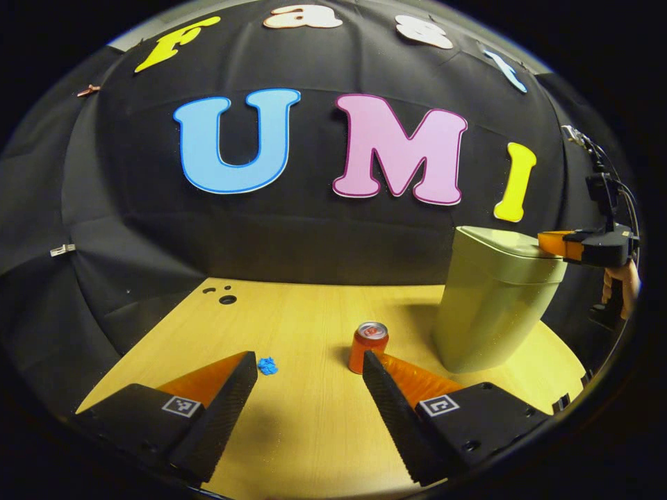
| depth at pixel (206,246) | 598 millimetres |
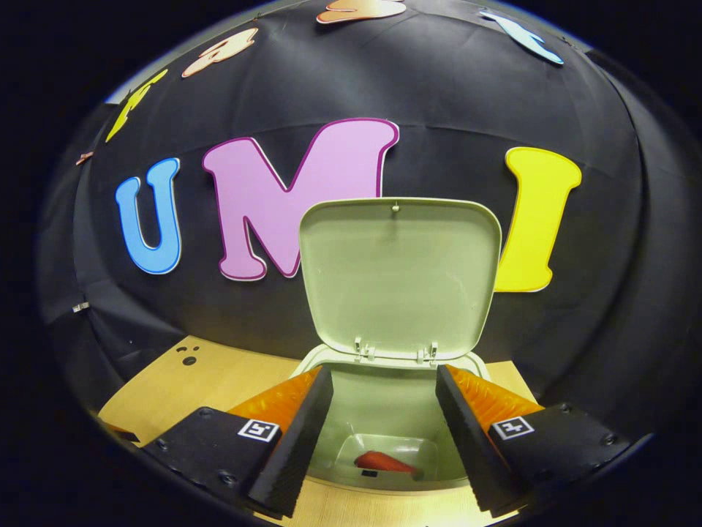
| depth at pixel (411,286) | 216 millimetres |
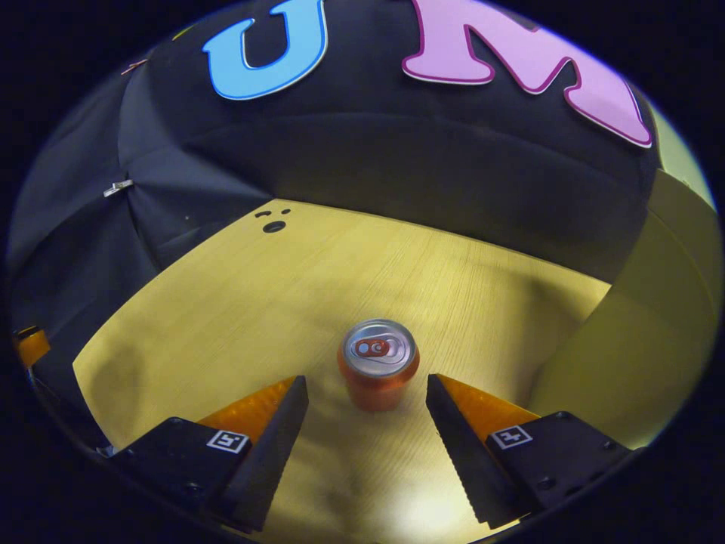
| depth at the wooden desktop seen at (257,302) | 346 millimetres |
